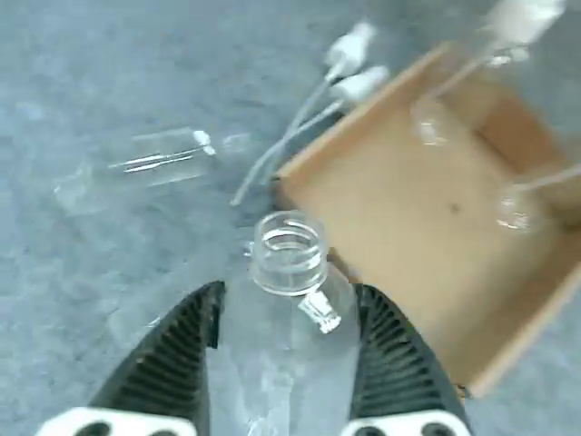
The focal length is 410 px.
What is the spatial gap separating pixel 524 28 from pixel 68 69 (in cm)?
26.9

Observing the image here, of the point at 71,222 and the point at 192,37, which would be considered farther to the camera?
the point at 192,37

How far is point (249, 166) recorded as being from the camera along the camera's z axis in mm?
266

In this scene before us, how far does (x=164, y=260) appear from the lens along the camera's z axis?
9.57 inches

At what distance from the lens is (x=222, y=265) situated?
24.6 cm

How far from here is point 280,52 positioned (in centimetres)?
29.3

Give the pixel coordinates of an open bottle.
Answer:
(289, 248)

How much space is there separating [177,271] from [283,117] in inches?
4.83

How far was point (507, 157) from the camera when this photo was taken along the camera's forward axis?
281 mm

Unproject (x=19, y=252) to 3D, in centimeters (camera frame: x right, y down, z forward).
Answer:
(-16.1, 2.0, 23.6)

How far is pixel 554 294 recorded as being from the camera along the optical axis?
8.83 inches

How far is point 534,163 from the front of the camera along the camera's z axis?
10.53 inches

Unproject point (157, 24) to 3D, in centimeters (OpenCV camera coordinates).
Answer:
(-10.0, -13.5, 28.8)

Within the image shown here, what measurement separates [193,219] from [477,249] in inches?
7.15

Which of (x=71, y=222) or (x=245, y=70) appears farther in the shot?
(x=245, y=70)

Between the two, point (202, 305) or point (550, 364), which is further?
point (550, 364)

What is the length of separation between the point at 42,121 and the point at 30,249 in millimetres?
83

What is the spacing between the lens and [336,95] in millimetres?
276
